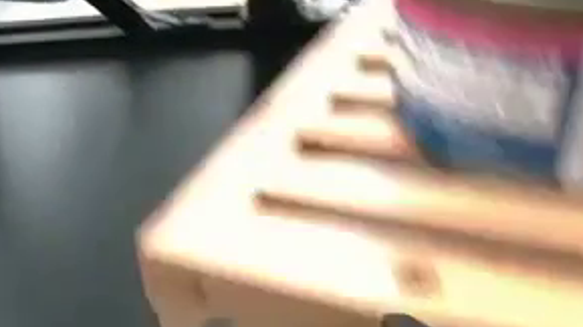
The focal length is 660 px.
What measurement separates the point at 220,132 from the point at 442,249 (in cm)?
40.5

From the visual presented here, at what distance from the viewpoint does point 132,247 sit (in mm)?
409

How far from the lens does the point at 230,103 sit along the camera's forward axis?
1.898 feet

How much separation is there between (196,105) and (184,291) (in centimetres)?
44.8

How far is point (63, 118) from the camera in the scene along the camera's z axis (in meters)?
0.57

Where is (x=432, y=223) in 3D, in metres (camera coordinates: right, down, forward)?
(0.031, 0.014, 0.149)

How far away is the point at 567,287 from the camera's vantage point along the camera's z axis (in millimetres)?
132

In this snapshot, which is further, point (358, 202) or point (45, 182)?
point (45, 182)

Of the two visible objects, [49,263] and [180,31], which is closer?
[49,263]

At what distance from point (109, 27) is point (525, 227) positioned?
63.7 cm

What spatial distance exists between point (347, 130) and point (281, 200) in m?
0.04

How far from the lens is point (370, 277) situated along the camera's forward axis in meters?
0.13

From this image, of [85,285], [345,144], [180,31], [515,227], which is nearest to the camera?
[515,227]

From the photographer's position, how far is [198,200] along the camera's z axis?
0.523 feet

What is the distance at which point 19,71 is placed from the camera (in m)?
0.67

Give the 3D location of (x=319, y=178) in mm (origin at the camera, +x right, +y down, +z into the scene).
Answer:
(7, 4, 165)

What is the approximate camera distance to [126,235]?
421mm

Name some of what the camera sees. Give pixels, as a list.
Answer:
- blue-and-pink can (581,39)
